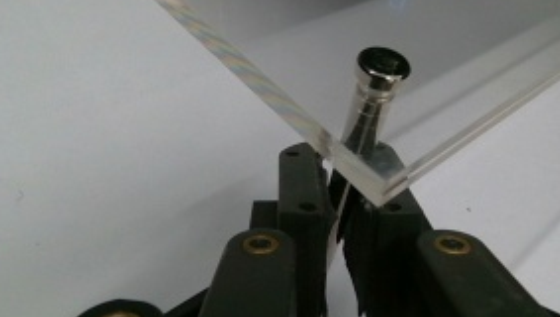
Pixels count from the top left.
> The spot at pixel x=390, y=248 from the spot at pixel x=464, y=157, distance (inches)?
3.5 inches
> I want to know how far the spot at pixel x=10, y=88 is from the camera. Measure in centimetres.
12.8 centimetres
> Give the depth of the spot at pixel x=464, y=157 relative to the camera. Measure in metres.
0.151 metres
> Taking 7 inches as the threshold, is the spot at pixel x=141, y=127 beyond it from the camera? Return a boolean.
False
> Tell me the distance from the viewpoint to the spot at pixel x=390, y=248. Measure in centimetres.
7.6 centimetres
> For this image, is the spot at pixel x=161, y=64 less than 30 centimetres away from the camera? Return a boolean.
True
